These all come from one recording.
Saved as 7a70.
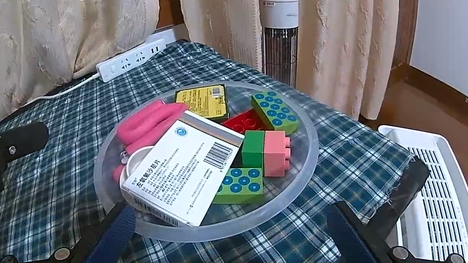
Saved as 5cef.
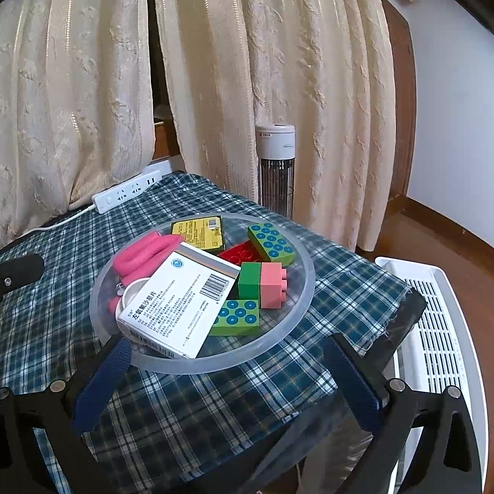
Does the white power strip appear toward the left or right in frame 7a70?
left
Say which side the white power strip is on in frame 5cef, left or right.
left
